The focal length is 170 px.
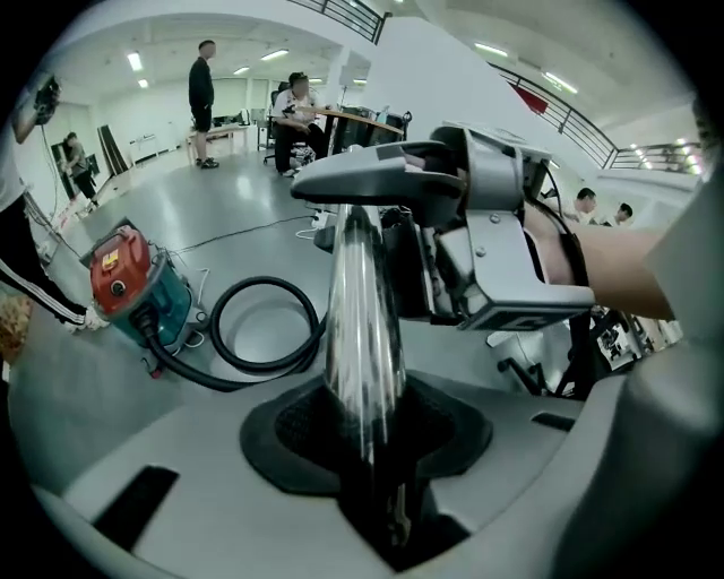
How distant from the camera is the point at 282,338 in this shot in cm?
65.1

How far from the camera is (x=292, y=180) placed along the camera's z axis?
5.407 ft

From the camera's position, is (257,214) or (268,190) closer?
(257,214)

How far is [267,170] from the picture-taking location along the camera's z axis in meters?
1.747

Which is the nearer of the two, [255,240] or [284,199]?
[255,240]

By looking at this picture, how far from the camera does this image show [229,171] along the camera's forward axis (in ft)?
5.199

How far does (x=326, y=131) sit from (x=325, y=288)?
1.630 metres

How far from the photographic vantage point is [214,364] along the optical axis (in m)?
0.498

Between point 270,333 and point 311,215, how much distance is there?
96.7cm

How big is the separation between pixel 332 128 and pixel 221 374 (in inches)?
80.62

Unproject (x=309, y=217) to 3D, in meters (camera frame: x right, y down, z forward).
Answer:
(-0.404, -0.527, 1.233)

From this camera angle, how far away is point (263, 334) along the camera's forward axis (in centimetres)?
63.8

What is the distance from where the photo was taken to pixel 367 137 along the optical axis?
132.0 cm

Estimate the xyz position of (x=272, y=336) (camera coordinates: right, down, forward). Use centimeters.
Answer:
(-37.1, 21.1, 64.3)

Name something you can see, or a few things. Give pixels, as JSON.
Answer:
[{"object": "tube", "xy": [363, 339]}]

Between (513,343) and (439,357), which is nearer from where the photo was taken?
(439,357)

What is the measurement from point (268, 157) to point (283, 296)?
2319 millimetres

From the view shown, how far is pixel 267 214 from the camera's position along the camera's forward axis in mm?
1149
